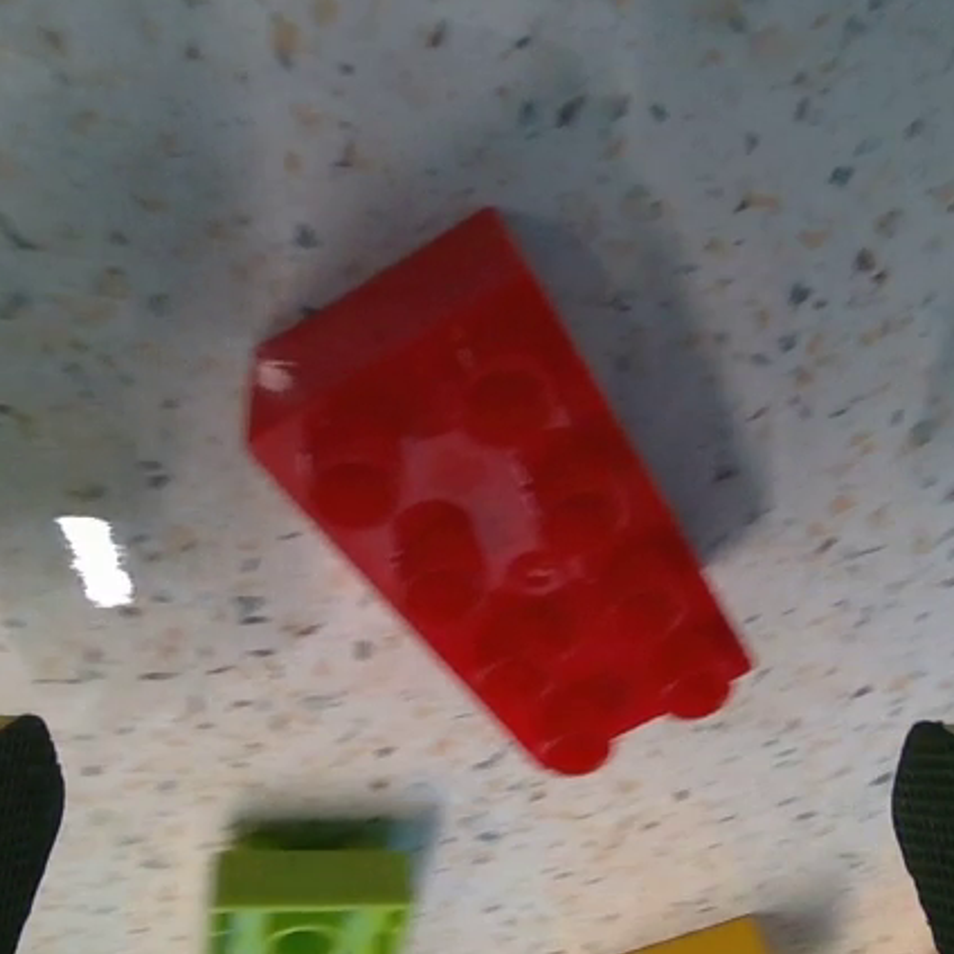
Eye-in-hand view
Q: If the robot moves its gripper to the right, does the gripper move toward the yellow lego located at (725, 952)? Yes or no?
A: yes
Q: Should a helper move the green lego located at (311, 894) left or right, as seen here, to put it in line with the gripper?
A: right
